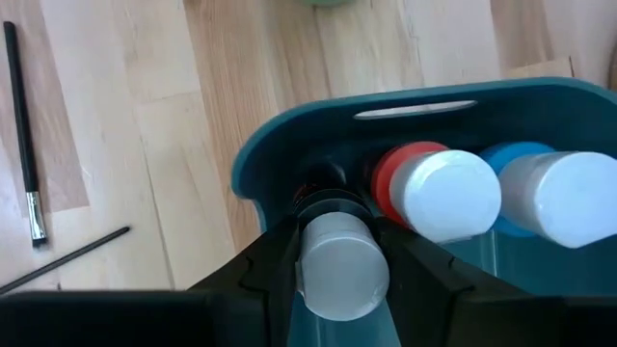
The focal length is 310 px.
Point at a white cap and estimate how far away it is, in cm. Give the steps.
Location: (444, 184)
Endpoints: (438, 152), (453, 240)
Span in the image = √((453 − 438)² + (240 − 152)²) = 89 px
Real span ≈ 2.3 cm
Distance = focal length × real span / span in the image = 310 × 2.3 / 89 = 8.0 cm
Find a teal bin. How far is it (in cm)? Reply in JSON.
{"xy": [555, 112], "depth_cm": 11.3}
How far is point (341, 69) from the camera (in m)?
0.184
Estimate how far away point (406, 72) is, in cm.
18.2
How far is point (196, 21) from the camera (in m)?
0.186
